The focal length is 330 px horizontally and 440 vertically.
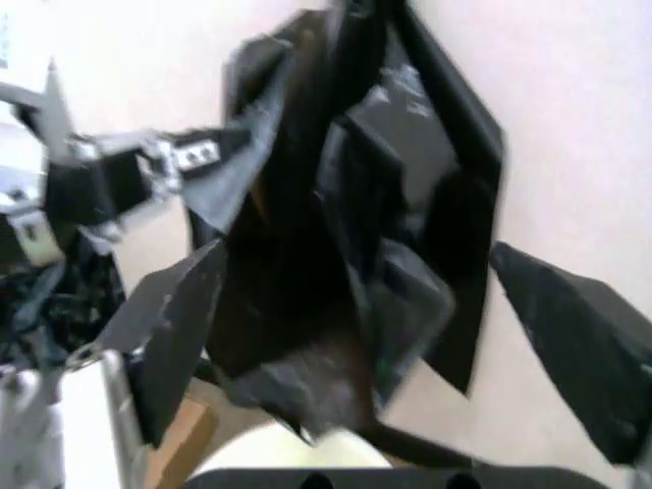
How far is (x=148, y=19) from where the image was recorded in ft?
1.60

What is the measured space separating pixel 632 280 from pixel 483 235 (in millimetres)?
199

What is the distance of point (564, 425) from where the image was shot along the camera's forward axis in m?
0.50

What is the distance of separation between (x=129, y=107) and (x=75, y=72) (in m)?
0.11

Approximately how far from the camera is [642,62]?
1.051ft

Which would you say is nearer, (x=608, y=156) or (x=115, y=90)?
(x=608, y=156)

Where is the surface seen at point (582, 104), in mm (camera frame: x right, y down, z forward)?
(280, -112, 348)

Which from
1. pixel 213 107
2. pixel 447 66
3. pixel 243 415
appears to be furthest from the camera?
pixel 243 415

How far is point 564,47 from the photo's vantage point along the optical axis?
33.6cm

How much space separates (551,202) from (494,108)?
113 millimetres

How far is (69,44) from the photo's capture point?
55.7 centimetres

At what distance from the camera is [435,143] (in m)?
0.34

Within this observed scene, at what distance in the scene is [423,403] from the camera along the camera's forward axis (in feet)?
1.92

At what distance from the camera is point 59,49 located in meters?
0.57

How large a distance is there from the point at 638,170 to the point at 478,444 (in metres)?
0.40

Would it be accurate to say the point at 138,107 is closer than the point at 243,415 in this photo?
Yes

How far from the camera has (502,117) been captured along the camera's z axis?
37.8cm

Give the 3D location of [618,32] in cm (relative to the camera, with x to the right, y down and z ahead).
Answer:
(29.1, -15.4, 31.8)

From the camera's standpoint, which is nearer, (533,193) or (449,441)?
(533,193)

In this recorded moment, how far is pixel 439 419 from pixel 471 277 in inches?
10.89

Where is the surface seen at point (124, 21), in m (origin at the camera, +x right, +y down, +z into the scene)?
(-0.299, -0.254, 0.502)

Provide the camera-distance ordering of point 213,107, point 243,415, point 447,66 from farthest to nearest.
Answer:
point 243,415, point 213,107, point 447,66

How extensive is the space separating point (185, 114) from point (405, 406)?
537 mm
